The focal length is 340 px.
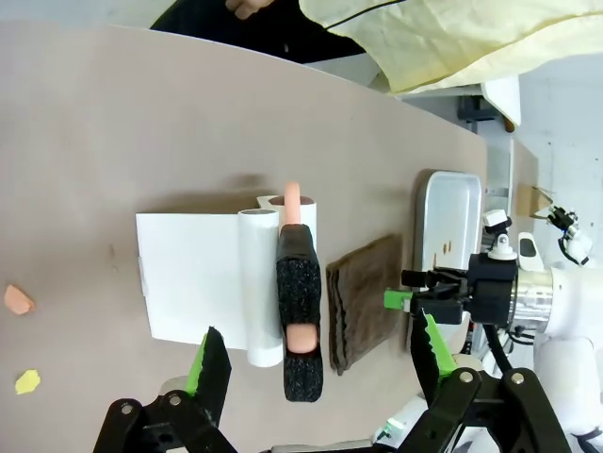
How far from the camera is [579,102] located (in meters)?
2.246

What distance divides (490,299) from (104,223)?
1.295 feet

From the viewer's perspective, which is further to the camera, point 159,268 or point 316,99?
point 316,99

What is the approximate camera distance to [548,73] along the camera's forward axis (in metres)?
2.403

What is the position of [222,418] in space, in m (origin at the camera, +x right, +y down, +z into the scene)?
(-0.090, 0.185, 0.322)

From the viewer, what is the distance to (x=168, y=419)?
86 mm

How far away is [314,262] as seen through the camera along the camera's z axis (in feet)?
0.505

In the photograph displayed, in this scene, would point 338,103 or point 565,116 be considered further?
point 565,116

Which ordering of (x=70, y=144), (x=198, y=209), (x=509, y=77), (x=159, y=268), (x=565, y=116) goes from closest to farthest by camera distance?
(x=70, y=144), (x=159, y=268), (x=198, y=209), (x=509, y=77), (x=565, y=116)

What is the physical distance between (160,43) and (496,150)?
397.9 centimetres

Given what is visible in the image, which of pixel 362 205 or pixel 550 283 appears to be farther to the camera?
pixel 362 205

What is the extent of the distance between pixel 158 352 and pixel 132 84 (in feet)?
0.714

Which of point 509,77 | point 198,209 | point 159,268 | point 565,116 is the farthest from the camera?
point 565,116

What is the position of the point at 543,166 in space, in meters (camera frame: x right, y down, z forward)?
(2.230, -0.731, 2.632)

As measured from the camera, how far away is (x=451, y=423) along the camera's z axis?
74 millimetres

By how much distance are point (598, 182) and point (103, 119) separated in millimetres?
3494

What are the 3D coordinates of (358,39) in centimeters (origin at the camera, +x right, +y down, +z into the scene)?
(7.6, -30.6, 44.3)

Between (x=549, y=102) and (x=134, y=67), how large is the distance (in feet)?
11.644

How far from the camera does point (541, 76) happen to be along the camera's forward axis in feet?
8.116

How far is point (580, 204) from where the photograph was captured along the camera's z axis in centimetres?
240.4

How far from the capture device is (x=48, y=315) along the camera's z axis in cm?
19.1

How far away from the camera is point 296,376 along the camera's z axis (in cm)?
16.3

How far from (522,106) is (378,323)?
3.300 m
